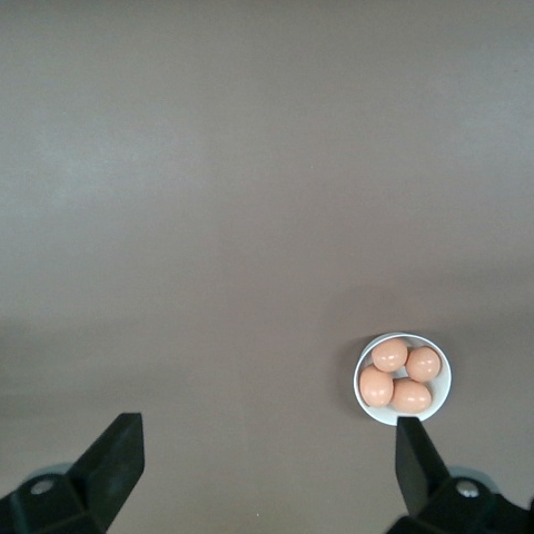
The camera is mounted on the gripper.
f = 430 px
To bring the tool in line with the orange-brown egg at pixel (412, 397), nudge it right.
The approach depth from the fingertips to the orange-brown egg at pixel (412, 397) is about 34.2 cm.
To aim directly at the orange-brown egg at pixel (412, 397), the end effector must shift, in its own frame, down.
